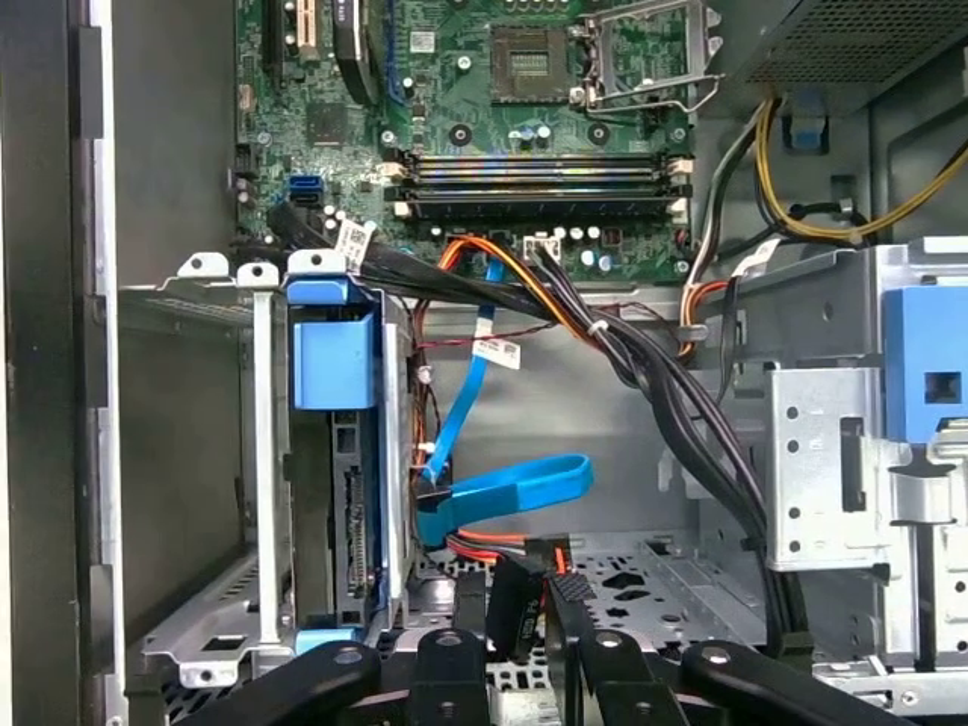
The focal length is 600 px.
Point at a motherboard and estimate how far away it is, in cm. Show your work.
Location: (428, 120)
Endpoints: (238, 141), (690, 141)
Span in the image = 690 - 238 = 452 px
Physical span ≈ 24.4 cm
Depth = focal length × physical span / span in the image = 600 × 24.4 / 452 = 32.4 cm
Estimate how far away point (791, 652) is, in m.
0.173
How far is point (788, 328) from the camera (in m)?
0.232
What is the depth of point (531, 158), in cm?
31.7
